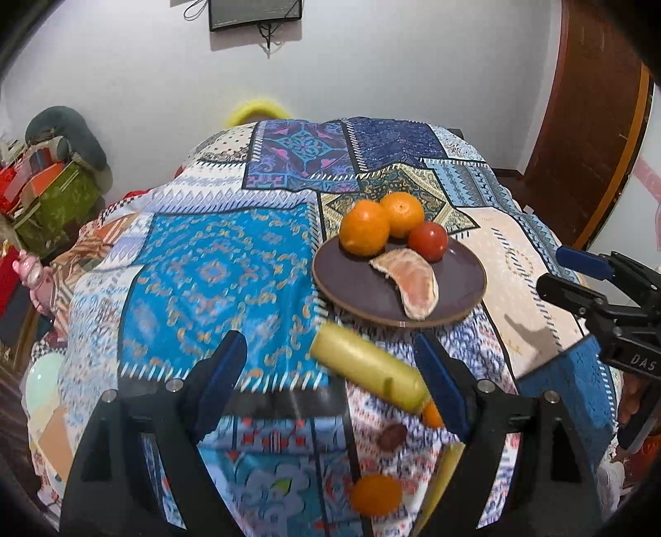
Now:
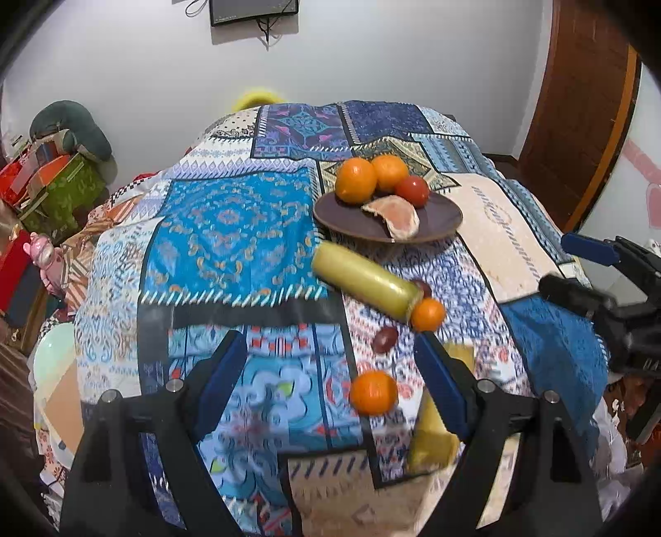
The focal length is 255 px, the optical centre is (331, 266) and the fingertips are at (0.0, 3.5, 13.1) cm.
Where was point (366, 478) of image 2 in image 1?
out of view
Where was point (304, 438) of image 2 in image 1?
[303, 533]
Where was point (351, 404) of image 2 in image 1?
[352, 502]
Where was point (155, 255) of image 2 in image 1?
[131, 321]
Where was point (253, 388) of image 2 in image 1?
[247, 487]
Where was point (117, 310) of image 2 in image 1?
[97, 379]
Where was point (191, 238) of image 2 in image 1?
[170, 301]
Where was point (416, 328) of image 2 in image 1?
[427, 423]
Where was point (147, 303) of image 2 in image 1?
[128, 376]
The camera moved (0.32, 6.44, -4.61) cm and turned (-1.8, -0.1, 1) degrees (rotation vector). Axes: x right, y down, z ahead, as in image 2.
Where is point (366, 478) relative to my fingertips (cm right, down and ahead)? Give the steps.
In image 1: out of view, so can't triangulate
Depth by eye ≈ 13.6 cm
Right of the camera ≈ 2.6 cm
Down from the camera ≈ 15.5 cm
Offset = (right, down, depth) - fingertips = (2.6, 15.5, 13.6) - (0.0, 3.5, 13.1) = (2.6, 12.0, 0.5) cm
Would the fingertips close on that exact spot? no
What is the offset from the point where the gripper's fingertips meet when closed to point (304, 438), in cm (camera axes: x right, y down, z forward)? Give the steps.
In image 1: (303, 533)
Lens distortion: too large to triangulate
Depth by eye ≈ 15.8 cm
Right of the camera ≈ -2.0 cm
Down from the camera ≈ 12.8 cm
Offset = (right, down, depth) - fingertips = (-2.0, 12.8, 15.8) - (0.0, 3.5, 13.1) = (-2.0, 9.3, 2.7) cm
Would the fingertips close on that exact spot? no
